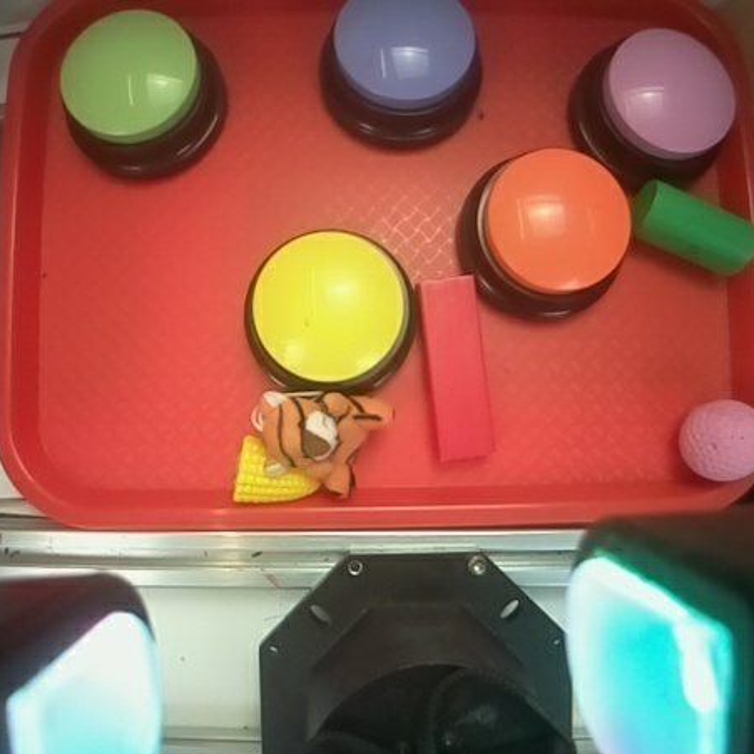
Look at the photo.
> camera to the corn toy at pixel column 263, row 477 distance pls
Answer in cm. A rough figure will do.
26
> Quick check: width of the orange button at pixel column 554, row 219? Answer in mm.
74
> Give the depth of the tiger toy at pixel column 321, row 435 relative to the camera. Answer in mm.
252
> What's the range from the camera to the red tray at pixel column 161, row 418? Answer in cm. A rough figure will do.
28
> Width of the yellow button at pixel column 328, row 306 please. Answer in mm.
80
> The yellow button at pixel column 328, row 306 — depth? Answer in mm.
255
